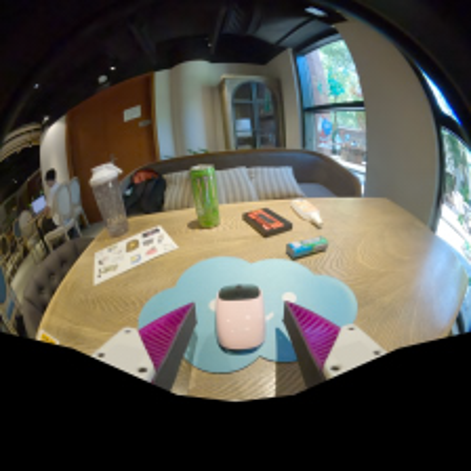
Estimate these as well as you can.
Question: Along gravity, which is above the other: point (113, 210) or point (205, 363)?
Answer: point (113, 210)

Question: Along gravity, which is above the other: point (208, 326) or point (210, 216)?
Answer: point (210, 216)

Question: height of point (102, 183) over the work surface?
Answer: about 16.8 cm

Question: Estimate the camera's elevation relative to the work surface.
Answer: about 21.3 cm

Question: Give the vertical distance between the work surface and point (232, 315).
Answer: about 3.8 cm

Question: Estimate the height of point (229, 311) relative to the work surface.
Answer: about 4.0 cm

